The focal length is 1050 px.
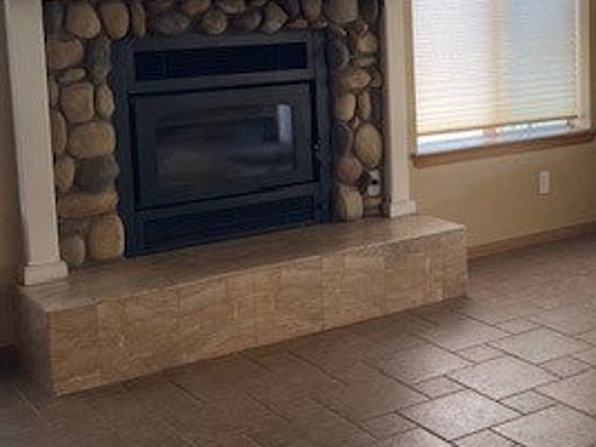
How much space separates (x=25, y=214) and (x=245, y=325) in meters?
0.95

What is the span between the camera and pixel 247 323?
14.3ft

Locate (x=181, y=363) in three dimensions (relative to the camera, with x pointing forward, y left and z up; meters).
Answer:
(4.26, 0.44, -0.53)

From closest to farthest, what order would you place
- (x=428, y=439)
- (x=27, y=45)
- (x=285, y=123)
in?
1. (x=428, y=439)
2. (x=27, y=45)
3. (x=285, y=123)

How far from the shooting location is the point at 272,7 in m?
4.66

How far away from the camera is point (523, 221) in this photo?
5649 mm

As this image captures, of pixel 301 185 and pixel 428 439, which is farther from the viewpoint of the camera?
pixel 301 185

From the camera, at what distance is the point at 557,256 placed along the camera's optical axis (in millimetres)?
5483

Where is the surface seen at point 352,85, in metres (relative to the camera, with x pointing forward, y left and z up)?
(4.91, -0.25, 0.64)

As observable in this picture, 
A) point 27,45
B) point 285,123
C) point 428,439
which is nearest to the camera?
point 428,439

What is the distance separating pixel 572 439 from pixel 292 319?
4.71ft

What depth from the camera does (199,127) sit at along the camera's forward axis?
464cm

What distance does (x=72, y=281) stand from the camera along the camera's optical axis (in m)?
4.32

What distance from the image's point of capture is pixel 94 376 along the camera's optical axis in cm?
411

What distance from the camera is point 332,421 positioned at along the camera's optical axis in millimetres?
3670

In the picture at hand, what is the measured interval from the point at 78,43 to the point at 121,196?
0.66 meters

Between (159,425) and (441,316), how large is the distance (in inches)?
56.5

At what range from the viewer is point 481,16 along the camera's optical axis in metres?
5.33

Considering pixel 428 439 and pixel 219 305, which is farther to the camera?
pixel 219 305

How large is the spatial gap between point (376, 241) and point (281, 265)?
49cm

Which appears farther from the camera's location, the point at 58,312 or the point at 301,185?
the point at 301,185

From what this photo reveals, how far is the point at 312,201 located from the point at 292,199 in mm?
108

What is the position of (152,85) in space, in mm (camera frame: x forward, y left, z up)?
(4476, 599, 578)
